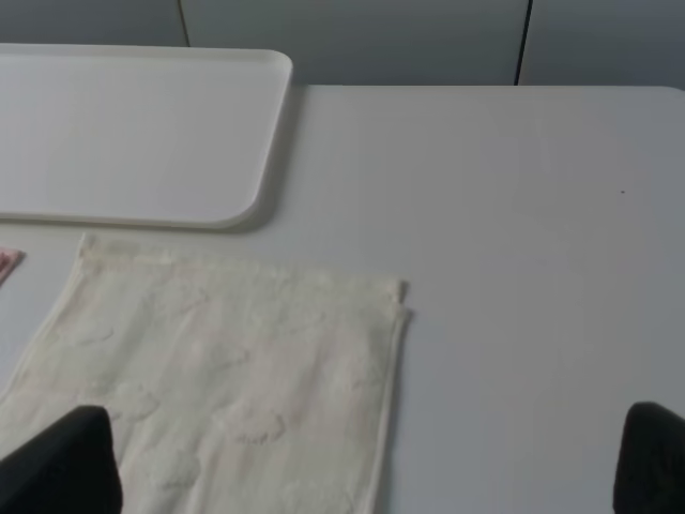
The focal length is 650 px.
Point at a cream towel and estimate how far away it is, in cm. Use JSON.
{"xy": [214, 396], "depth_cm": 42.1}
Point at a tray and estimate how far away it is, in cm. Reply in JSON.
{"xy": [139, 129], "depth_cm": 62.5}
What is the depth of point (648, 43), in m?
0.698
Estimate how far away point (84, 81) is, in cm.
67.7
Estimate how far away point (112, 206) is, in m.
0.555
